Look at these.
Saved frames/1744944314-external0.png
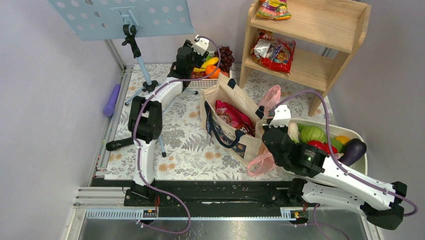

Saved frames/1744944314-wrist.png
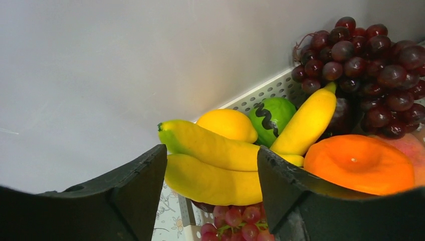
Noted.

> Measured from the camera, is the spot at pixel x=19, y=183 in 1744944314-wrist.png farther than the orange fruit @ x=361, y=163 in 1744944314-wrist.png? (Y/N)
Y
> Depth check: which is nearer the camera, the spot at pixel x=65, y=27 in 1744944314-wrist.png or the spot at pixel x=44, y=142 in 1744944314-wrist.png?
the spot at pixel x=65, y=27 in 1744944314-wrist.png
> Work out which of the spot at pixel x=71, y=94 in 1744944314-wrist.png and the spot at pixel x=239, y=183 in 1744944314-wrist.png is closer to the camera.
the spot at pixel x=239, y=183 in 1744944314-wrist.png
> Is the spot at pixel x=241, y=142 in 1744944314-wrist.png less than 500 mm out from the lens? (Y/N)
Y
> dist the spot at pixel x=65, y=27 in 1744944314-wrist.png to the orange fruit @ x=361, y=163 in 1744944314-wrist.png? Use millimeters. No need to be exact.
290 mm
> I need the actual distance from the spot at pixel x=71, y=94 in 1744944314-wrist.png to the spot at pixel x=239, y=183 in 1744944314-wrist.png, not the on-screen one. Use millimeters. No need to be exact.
215 mm
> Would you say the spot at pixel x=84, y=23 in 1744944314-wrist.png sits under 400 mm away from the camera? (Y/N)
Y
